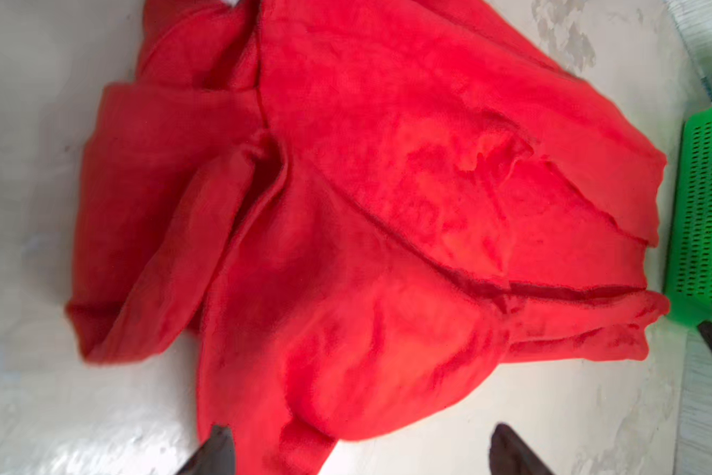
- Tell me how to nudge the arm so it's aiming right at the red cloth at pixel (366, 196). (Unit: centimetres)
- Right: 0.3cm; up: 1.6cm
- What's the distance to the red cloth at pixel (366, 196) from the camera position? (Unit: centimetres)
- 19.9cm
